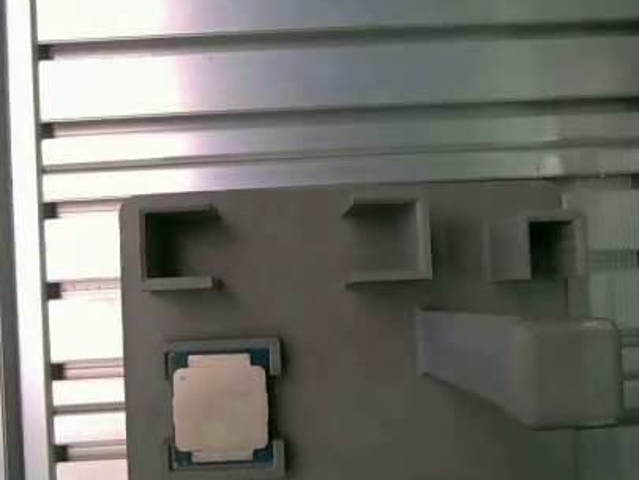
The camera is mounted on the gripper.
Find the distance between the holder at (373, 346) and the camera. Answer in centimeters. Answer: Estimated at 30.4 centimeters.
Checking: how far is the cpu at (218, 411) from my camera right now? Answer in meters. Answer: Around 0.280 meters.
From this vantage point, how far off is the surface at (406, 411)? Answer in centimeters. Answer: Close to 30.3 centimeters.
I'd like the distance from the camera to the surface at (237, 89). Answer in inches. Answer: It's roughly 12.4 inches from the lens.
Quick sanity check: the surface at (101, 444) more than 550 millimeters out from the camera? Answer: no
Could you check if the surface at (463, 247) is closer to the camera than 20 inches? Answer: yes
